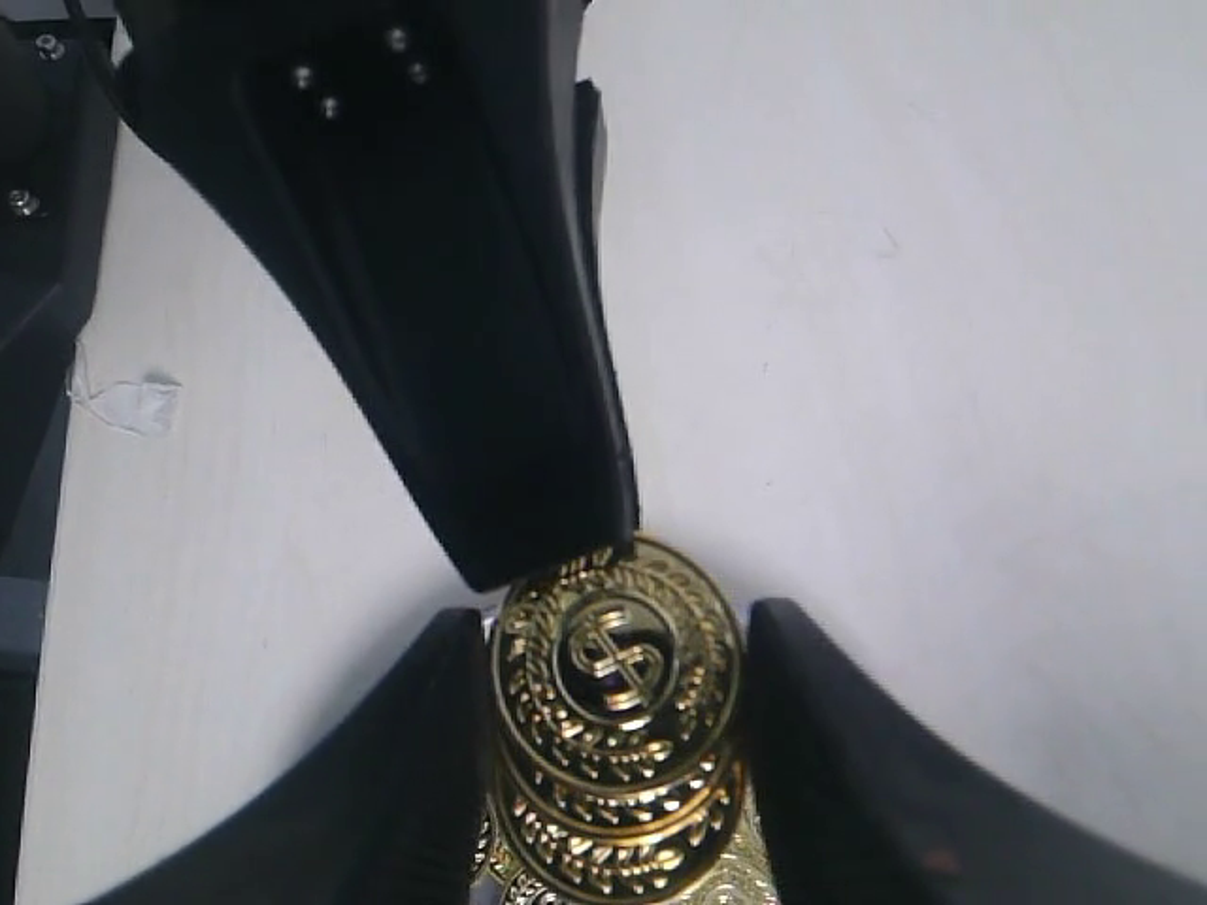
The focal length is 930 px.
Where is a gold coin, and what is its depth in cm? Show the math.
Position in the image: (613, 658)
Endpoints: (578, 569), (662, 785)
Size in pixels = √((662 - 578)² + (785 - 569)²) = 232 px
True size ≈ 2.8 cm
Distance from the camera = focal length · true size / size in pixels = 930 · 2.8 / 232 = 11.2 cm
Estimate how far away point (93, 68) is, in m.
0.36
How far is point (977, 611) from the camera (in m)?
0.32
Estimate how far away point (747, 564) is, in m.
0.32
